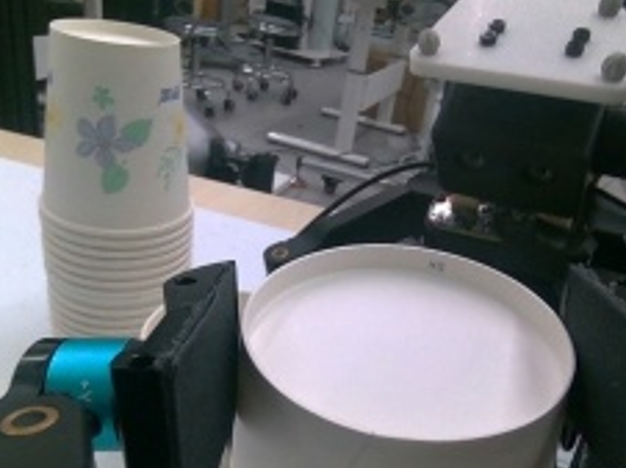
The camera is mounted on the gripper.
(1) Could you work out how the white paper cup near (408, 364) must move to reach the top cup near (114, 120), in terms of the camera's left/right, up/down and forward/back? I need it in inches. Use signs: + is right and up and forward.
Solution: [-4.1, 3.3, 6.5]
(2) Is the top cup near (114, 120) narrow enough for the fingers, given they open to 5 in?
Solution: yes
